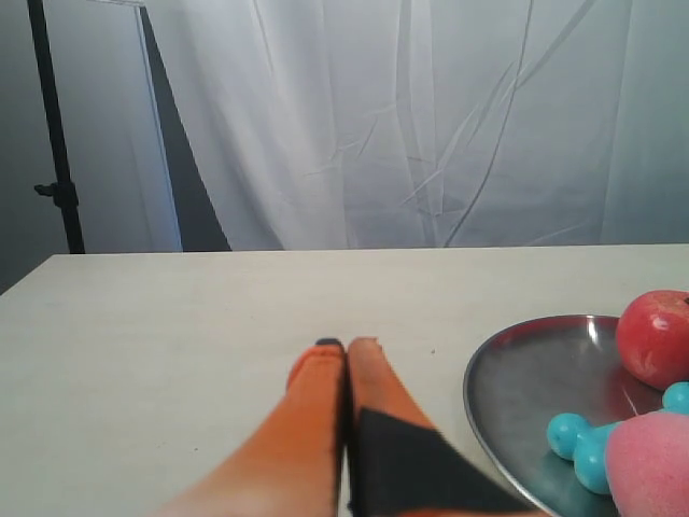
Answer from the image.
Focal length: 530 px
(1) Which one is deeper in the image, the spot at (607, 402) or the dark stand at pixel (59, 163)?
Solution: The dark stand at pixel (59, 163).
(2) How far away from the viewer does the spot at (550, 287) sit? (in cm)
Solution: 64.6 cm.
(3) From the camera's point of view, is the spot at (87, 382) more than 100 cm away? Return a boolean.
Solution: False
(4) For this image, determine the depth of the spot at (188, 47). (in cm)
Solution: 85.5 cm.
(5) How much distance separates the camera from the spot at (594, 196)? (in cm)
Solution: 88.0 cm.
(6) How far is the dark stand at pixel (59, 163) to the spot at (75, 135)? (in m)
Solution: 0.131 m.
